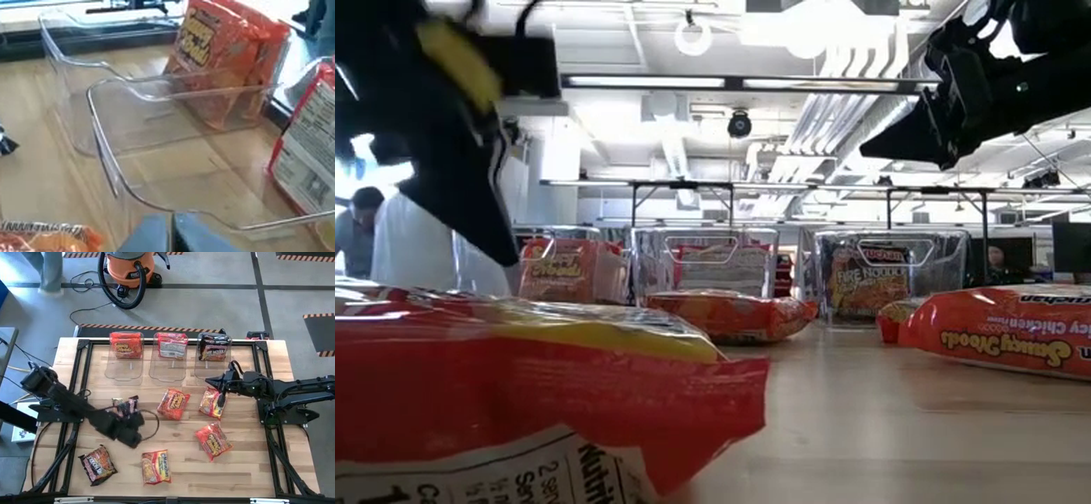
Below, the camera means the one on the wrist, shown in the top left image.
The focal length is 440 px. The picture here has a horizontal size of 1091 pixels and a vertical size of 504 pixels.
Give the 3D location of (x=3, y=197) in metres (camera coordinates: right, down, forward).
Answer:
(-0.148, 0.064, 0.379)

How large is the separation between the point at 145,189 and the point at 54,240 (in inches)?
5.20

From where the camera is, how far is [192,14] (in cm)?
54.8

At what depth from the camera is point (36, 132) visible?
1.562 ft

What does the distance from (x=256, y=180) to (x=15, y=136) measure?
10.12 inches

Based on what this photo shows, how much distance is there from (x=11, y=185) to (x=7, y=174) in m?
0.018

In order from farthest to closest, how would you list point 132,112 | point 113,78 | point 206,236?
point 132,112 → point 113,78 → point 206,236

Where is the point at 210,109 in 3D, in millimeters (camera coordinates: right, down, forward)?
(48, -18, 509)

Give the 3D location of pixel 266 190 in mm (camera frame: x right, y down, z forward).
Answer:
(93, 62, 419)

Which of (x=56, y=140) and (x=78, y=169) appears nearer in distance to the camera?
(x=78, y=169)

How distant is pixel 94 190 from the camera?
39.8 cm

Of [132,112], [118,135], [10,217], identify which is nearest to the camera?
[10,217]

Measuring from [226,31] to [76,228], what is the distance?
28.9 centimetres

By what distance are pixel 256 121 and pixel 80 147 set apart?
207 millimetres

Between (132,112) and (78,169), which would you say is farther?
(132,112)

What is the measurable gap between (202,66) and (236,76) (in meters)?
0.046

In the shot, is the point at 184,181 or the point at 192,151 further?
the point at 192,151

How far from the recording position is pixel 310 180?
386mm

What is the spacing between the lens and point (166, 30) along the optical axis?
0.737 meters

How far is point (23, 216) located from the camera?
1.184 feet

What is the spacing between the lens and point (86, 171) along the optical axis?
42.3 cm

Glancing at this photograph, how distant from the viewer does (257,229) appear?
37.1 centimetres

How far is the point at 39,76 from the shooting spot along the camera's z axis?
0.600 meters
